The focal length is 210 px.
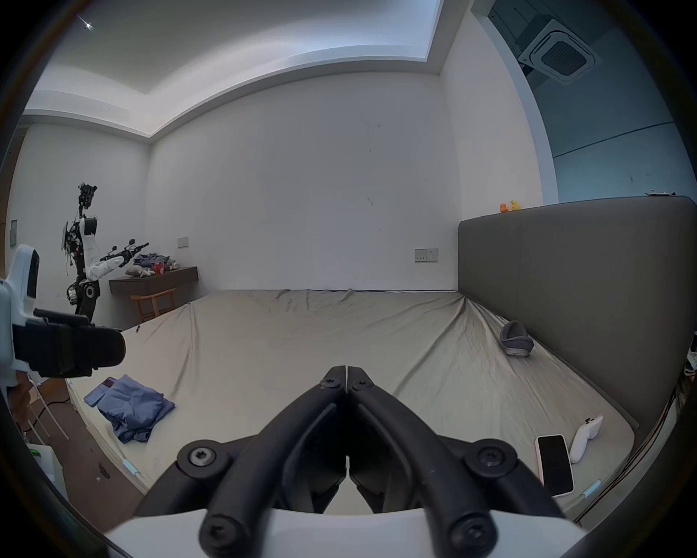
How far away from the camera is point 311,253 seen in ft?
5.01

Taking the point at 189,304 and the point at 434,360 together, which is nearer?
the point at 434,360

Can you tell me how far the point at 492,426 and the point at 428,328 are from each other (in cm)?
54.0

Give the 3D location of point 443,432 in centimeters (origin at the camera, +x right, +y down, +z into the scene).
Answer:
(19.1, 30.6, 32.0)

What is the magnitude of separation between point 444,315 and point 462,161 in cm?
110.9

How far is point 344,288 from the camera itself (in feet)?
5.08

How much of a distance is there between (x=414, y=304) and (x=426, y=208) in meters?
0.71

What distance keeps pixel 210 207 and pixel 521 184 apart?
2.18 m

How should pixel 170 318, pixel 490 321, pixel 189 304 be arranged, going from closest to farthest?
pixel 490 321, pixel 170 318, pixel 189 304

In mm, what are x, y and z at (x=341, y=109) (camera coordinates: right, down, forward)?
(-50, -1335, 1305)

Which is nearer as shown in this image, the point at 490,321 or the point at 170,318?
the point at 490,321

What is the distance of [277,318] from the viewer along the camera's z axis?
100.2 cm

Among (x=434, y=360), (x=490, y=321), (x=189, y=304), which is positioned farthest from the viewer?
(x=189, y=304)

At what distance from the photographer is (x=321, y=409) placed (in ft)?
0.23

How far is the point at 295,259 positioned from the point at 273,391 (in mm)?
1178

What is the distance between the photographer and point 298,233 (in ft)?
4.95

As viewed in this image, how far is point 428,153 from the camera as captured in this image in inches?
51.62

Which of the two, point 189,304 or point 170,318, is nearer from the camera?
point 170,318

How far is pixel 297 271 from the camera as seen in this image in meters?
1.56

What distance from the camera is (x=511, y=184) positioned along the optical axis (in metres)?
0.73

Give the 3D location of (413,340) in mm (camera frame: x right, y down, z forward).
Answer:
(242, 227, 735)

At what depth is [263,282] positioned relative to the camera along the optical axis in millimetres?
1605

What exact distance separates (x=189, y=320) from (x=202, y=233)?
1019mm
